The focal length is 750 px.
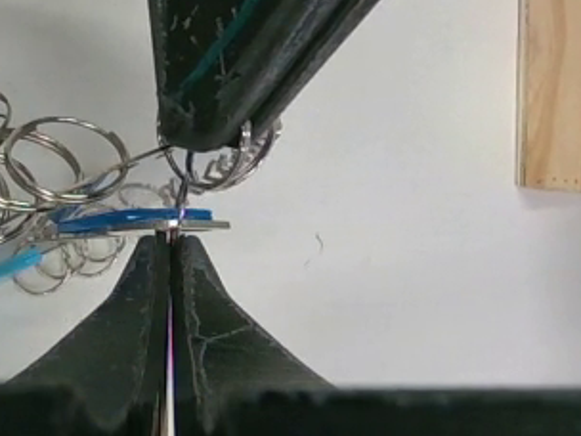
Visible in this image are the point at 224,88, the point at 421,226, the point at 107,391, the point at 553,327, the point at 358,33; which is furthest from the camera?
the point at 553,327

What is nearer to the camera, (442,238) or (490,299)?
(442,238)

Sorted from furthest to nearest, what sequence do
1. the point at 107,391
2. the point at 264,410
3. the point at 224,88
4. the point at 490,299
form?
the point at 490,299 > the point at 224,88 > the point at 107,391 > the point at 264,410

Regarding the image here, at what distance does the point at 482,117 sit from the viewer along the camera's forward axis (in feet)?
1.56

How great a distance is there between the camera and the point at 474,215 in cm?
48.0

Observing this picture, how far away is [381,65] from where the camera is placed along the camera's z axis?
40.2 cm

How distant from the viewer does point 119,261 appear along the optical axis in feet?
0.98

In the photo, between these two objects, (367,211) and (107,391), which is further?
(367,211)

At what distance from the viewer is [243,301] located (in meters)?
0.35

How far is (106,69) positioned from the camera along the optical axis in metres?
0.28

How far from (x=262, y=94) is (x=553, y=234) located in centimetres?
47.1

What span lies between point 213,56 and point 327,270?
28.0 cm

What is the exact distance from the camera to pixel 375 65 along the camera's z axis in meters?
0.40

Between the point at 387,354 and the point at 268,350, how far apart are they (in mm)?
351

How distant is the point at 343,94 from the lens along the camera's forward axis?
0.38 meters

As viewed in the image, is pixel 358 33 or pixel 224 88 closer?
pixel 224 88

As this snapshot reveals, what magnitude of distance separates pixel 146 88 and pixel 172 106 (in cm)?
18.0

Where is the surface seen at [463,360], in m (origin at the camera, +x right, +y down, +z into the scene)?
(0.105, 0.087, 0.487)

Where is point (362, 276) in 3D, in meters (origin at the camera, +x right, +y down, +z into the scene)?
(0.037, 0.030, 0.410)

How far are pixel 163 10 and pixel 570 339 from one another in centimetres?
53.0

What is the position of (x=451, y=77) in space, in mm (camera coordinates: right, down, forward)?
(93, -83, 449)

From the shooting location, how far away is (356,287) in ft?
1.33

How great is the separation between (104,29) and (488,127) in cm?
27.8
